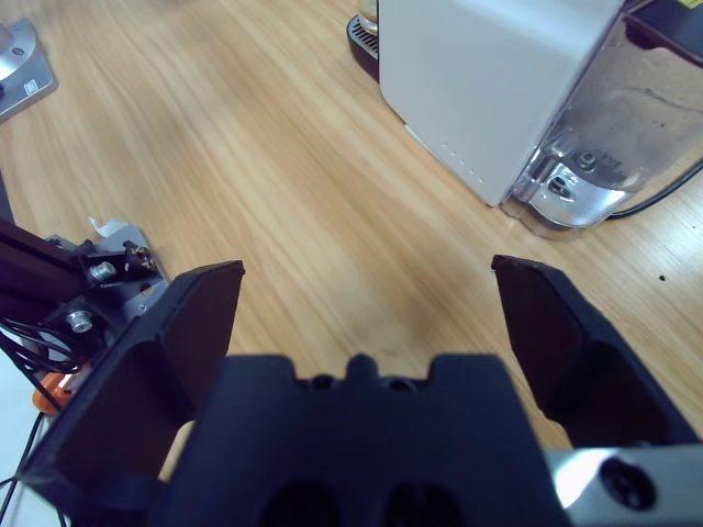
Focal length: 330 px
**Point column 398, row 177 is less than 220 mm from camera, true?**
no

**What distance separates point column 389, row 91 from the camera?**
The camera is 327 mm from point column 389, row 91.

**Relative to the camera, is point column 267, row 41 farther off than point column 417, row 320?**
yes

**distance camera point column 377, row 80**
It's roughly 357 mm from the lens.

